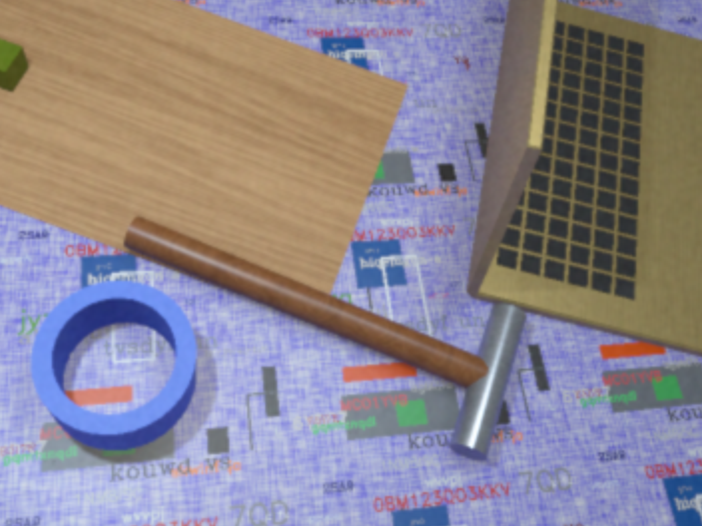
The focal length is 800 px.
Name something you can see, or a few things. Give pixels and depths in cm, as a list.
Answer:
- hammer (359, 327): 56.5 cm
- cube (0, 62): 60.3 cm
- laptop (607, 162): 67.5 cm

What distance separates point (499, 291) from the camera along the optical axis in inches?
23.98

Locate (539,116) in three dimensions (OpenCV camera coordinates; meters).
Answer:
(0.104, -0.081, 0.440)

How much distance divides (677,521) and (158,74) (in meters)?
0.52

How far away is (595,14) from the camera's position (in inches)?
29.35

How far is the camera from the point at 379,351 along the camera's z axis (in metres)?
0.57

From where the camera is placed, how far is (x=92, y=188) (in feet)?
1.98

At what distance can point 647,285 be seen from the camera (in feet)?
2.07

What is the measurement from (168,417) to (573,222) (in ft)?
1.14

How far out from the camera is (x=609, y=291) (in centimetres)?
62.3

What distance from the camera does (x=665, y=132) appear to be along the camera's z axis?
70.0 cm

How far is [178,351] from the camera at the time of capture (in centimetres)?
51.4

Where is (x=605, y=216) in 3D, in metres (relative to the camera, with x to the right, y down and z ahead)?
(0.206, -0.038, 0.652)

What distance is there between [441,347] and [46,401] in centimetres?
26.1
